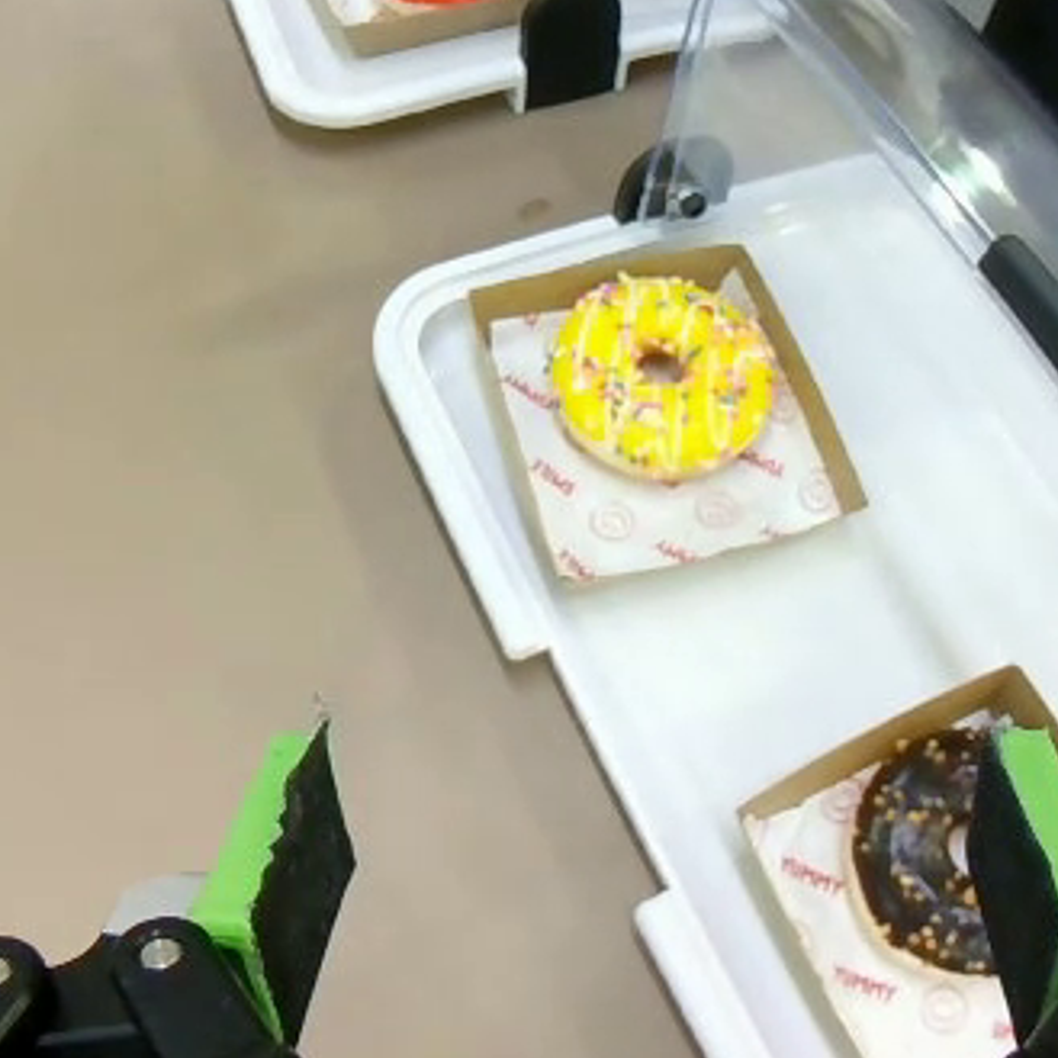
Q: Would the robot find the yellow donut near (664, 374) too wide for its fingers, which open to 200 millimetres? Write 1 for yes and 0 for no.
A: 0
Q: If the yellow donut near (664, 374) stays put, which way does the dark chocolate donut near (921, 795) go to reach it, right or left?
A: Left.
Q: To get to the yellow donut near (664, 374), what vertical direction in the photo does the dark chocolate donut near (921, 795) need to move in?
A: Up.
